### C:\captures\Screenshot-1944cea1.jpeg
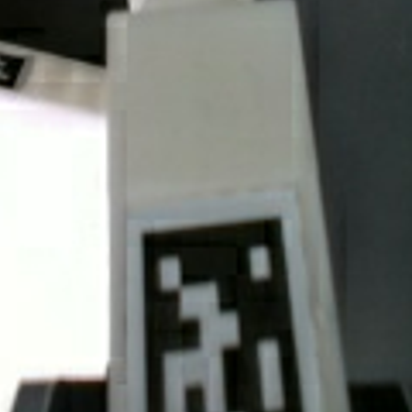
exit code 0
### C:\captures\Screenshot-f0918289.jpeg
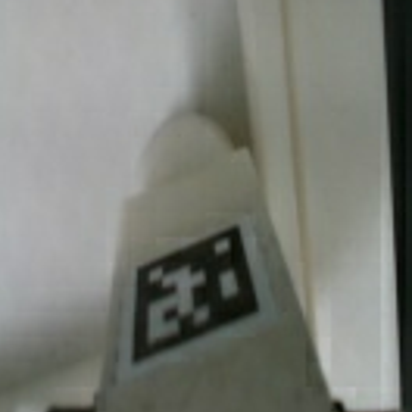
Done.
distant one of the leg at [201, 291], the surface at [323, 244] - the surface at [323, 244]
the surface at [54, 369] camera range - 149 millimeters
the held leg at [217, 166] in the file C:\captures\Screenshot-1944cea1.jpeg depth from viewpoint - 76 millimeters
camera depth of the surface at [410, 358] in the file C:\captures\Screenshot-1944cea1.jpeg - 221 millimeters
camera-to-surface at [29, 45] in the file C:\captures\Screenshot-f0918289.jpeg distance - 130 millimeters
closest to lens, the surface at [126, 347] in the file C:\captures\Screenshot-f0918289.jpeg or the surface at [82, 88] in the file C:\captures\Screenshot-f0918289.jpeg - the surface at [126, 347] in the file C:\captures\Screenshot-f0918289.jpeg
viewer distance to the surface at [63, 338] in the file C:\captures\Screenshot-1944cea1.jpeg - 199 millimeters
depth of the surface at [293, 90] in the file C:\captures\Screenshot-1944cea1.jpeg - 79 millimeters
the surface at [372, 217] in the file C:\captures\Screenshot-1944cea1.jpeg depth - 206 millimeters
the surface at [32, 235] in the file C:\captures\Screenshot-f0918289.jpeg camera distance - 140 millimeters
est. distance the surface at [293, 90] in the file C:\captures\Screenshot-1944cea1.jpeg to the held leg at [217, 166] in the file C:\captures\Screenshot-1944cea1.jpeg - 13 millimeters
